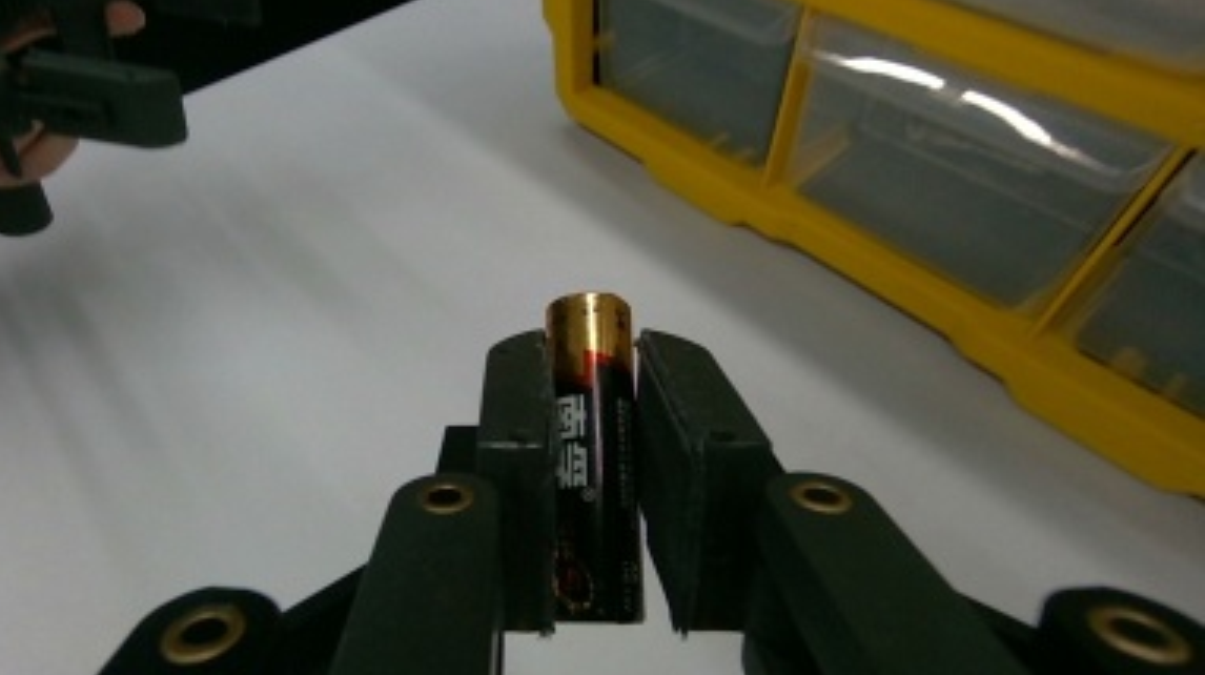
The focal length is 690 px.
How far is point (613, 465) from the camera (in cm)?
9.2
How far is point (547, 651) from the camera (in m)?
0.216
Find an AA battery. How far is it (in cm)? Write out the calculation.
Position in the image: (588, 332)
Opposite edges: (590, 294), (598, 619)
Size in the image = √((598 − 590)² + (619 − 294)²) = 325 px
Actual size ≈ 4.5 cm
Depth = focal length × actual size / size in the image = 690 × 4.5 / 325 = 9.6 cm
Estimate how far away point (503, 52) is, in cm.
45.3
